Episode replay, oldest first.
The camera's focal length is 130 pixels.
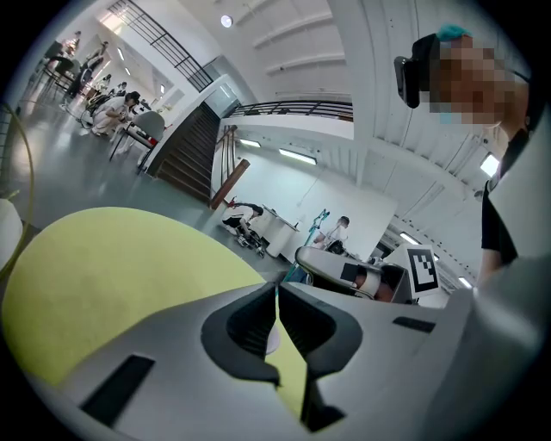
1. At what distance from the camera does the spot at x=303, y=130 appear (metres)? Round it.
2.1
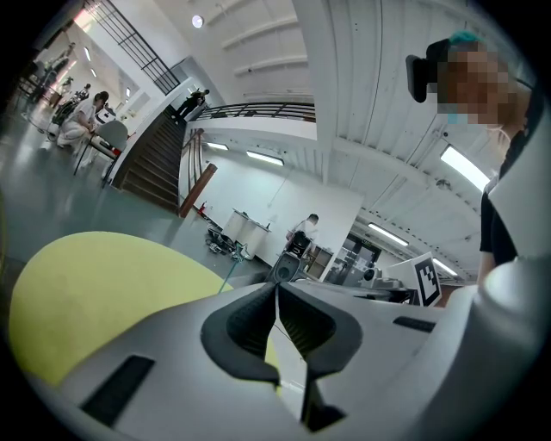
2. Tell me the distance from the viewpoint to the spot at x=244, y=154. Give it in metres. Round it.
3.9
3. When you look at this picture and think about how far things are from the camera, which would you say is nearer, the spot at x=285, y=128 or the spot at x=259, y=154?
spot at x=285, y=128
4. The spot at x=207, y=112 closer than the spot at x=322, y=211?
No.
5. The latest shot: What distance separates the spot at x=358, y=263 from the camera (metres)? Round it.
4.2
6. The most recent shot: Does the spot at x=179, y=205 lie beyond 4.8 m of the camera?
No.
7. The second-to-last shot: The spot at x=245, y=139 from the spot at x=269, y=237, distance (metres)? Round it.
3.9
